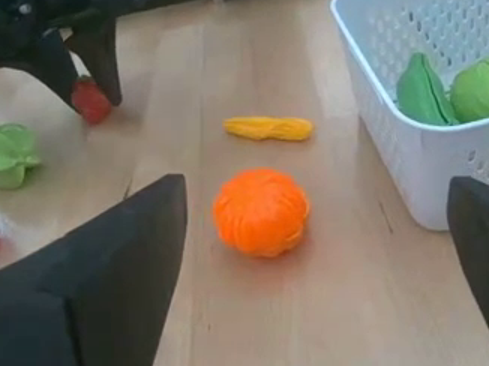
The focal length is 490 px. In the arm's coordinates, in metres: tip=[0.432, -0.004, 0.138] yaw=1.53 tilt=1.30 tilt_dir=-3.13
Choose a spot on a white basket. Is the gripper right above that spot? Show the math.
White basket: at (467, 9)
Going straight down, the gripper lands: below the picture
Error right in the picture ≈ 0.106 m
Error up in the picture ≈ 0.238 m
Picture right, in the arm's axes = (cos(yaw), sin(yaw)) = (cos(1.53), sin(1.53)) = (0.041, 0.999)
Picture up, in the arm's axes = (-sin(yaw), cos(yaw)) = (-0.999, 0.041)
Move = error right × picture right + error up × picture up = 0.106 × (0.041, 0.999) + 0.238 × (-0.999, 0.041) = (-0.233, 0.116) m
New position = tip + move = (0.432, -0.004) + (-0.233, 0.116) = (0.199, 0.112) m
Length of the move = √((-0.233)² + 0.116²) = 0.260 m
Lined up (within 0.02 m)? 0.260 ≥ 0.02, so no
